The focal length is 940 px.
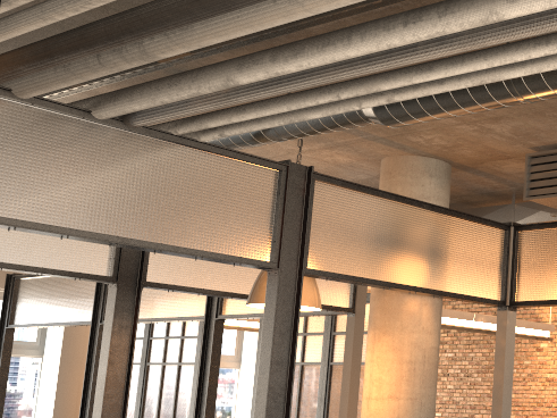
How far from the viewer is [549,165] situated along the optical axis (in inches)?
238

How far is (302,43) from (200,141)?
1623 millimetres

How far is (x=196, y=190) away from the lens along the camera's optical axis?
5.51 meters

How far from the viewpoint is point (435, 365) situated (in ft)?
21.7

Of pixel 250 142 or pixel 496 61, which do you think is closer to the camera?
pixel 496 61

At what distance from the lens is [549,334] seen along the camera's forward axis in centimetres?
1220

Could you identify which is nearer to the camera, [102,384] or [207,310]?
[102,384]

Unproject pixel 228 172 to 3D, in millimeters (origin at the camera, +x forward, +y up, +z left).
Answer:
(5636, 198, 243)

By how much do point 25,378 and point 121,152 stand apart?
9.11 metres

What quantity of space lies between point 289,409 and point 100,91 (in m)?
2.11

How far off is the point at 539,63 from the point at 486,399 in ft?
32.9

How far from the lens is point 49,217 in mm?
5060

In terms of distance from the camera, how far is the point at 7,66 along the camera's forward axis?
4645mm

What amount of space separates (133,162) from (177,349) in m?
7.04

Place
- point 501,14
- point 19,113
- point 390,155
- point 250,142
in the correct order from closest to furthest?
point 501,14 < point 19,113 < point 250,142 < point 390,155

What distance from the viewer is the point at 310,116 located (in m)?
4.78

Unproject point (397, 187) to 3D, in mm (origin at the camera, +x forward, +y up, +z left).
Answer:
(6763, 153, -778)

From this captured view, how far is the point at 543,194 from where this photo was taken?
6249 mm

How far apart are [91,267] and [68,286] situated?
512 centimetres

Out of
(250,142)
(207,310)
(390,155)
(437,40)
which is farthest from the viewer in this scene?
(207,310)

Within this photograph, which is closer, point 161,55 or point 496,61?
point 496,61

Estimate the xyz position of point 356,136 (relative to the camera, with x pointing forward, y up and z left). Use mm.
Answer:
(6468, 474, -485)

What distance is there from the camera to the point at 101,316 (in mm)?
11245
